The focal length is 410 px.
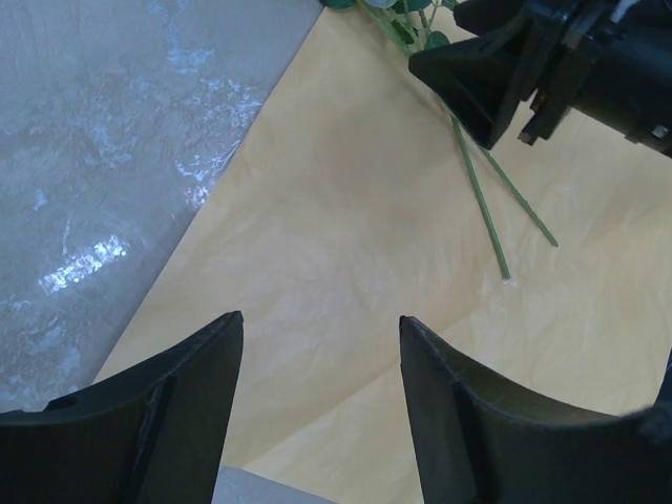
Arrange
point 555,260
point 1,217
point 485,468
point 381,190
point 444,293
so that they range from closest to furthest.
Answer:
point 485,468, point 1,217, point 381,190, point 444,293, point 555,260

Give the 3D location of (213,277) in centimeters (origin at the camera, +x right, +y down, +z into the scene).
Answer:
(-9.0, 1.6, 28.4)

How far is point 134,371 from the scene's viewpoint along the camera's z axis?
9.1 centimetres

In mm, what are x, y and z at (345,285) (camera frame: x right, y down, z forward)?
(2, 24, 325)

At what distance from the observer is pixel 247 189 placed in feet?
0.962

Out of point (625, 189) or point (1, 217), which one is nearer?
point (1, 217)

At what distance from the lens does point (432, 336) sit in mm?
120

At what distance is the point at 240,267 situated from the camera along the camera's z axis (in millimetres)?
292

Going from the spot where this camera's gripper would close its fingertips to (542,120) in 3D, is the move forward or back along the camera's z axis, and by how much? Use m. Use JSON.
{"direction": "forward", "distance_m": 0.070}

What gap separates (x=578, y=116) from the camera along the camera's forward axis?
1.387 feet

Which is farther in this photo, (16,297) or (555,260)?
(555,260)

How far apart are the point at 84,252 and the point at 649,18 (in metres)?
0.329

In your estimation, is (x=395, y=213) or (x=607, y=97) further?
(x=395, y=213)

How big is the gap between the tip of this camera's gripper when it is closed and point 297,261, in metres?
0.165

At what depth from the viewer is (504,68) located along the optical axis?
8.18 inches

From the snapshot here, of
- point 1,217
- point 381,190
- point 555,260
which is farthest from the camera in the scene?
point 555,260

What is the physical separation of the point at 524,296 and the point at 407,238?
14.5 centimetres

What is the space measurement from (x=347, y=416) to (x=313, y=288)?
108mm

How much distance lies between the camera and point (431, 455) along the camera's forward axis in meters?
0.099

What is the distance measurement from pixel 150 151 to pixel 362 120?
16.1 centimetres

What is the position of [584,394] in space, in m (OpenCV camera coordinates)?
(0.255, 0.147, 0.428)

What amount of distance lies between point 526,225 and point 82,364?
1.272ft

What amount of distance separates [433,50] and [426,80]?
0.022 meters

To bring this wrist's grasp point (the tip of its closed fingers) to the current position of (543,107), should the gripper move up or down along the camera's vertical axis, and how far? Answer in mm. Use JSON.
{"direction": "up", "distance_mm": 102}

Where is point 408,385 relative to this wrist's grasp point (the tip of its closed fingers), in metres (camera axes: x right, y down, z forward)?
(0.029, 0.016, -0.021)

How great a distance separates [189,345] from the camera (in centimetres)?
10.8

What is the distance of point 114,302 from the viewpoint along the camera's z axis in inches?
10.63
